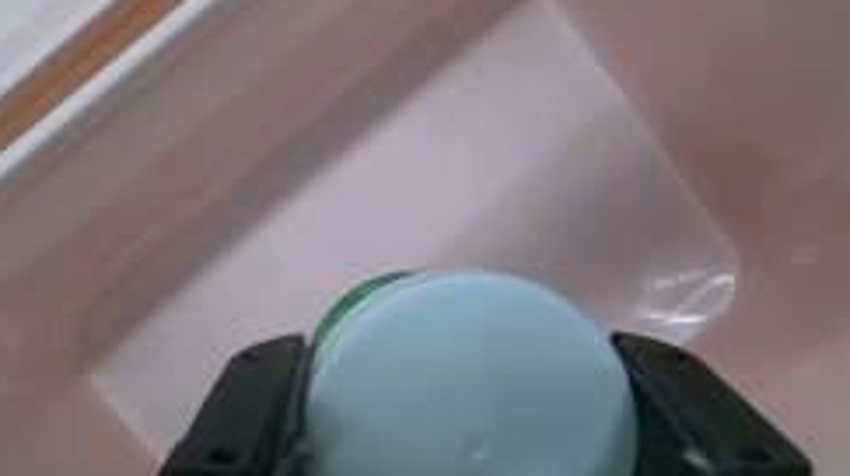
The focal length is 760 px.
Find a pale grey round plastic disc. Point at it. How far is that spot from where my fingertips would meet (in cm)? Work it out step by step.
Where the fingertips would meet: pixel (449, 397), depth ≈ 11.4 cm
Pale grey round plastic disc: pixel (470, 393), depth ≈ 9.0 cm
Forward = object depth - fingertip depth = 9.0 - 11.4 = -2.4 cm
Right of the fingertips ≈ 0.0 cm
Down from the fingertips ≈ -0.2 cm
Straight-line distance = √(forward² + right² + down²) = √((-2.4)² + 0.0² + (-0.2)²) = 2.4 cm
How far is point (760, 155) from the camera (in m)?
0.223
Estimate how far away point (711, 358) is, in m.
0.264
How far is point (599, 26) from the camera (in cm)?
24.7
